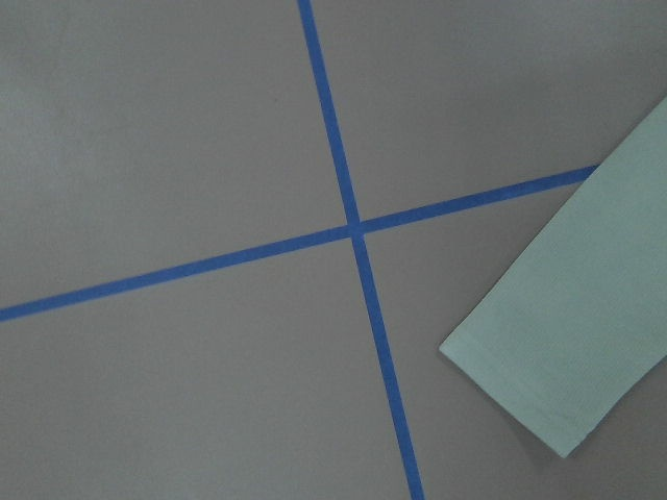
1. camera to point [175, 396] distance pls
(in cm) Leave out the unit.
37.4
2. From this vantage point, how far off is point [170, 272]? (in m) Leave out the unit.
0.380
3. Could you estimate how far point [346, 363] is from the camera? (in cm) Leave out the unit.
37.0
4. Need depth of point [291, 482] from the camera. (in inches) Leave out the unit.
14.4
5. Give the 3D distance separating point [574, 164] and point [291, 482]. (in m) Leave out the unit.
0.325
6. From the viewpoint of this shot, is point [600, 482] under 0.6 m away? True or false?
True.
